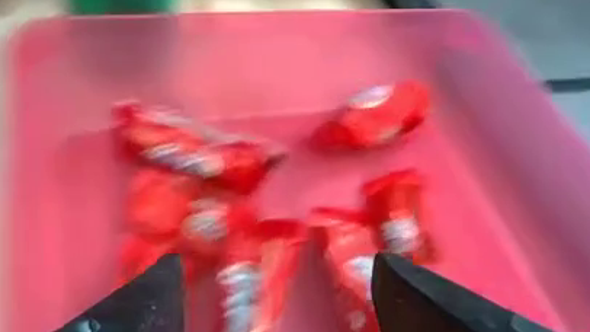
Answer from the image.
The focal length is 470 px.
Input: If the photo were read like a map with north at the top, which of the red-wrapped candy bar at x=345, y=236 or the red candy bar at x=384, y=112 would be further south?
Output: the red-wrapped candy bar
Input: Fill the blank with left or right so the sentence is incorrect for the camera view: 'The gripper is not to the ___ of the red candy bar at x=384, y=112.'
Output: left
